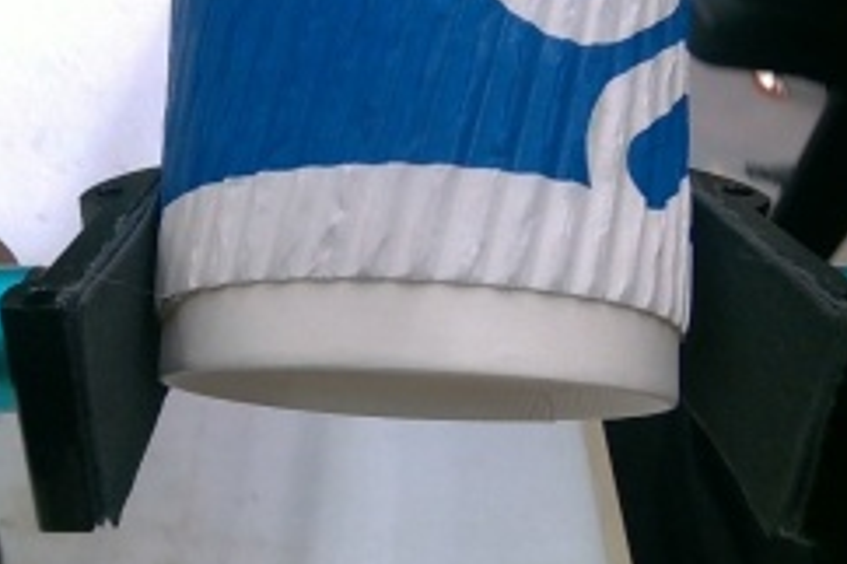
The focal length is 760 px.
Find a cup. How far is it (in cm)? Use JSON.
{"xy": [428, 54], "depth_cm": 7.2}
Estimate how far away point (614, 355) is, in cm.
7.4
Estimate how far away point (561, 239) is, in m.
0.071
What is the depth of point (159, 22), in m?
0.427
